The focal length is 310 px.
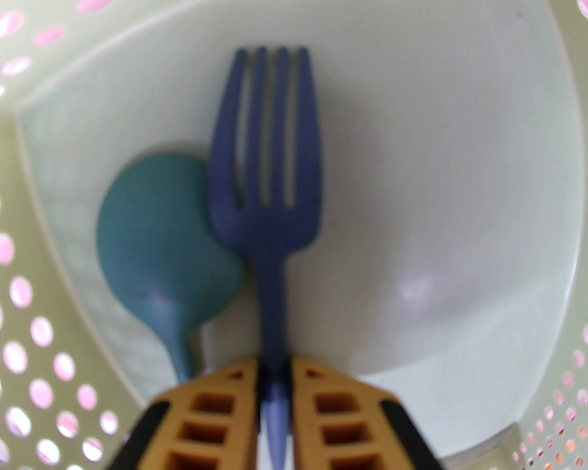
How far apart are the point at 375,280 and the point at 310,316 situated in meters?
0.021

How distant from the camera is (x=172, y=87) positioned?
2.61 inches

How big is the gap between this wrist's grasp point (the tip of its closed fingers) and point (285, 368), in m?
0.011

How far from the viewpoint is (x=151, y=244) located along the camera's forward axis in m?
0.063

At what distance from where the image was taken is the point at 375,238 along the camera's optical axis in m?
0.074

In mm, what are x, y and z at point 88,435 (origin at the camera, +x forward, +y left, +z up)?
(69, 67, -77)

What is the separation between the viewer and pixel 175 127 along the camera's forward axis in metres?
0.069

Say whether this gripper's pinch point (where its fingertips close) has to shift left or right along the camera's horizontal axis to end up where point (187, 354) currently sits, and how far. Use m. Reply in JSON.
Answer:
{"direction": "left", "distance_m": 0.027}

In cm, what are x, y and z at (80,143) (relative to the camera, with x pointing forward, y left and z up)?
(7.2, 5.6, 2.2)

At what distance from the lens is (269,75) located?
6.3 centimetres

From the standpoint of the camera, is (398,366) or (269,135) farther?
(398,366)

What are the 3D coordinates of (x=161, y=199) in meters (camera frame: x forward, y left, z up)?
(0.064, 0.025, 0.005)

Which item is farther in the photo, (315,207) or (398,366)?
(398,366)

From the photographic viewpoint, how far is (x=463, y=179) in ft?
0.220

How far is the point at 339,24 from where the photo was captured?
5.9 centimetres

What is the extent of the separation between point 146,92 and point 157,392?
0.346 ft

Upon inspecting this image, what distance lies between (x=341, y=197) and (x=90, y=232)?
73 mm

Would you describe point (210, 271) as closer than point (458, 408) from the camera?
Yes

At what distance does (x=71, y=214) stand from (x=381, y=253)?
0.296 feet

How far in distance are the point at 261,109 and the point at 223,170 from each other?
15mm

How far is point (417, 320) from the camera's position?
80 mm

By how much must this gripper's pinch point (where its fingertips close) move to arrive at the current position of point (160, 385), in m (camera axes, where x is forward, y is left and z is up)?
(0.008, 0.046, -0.014)

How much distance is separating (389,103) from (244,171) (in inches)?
1.46

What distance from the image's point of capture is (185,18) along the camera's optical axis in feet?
0.198

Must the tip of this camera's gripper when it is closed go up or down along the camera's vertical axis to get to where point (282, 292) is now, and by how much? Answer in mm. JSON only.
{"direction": "up", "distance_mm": 33}
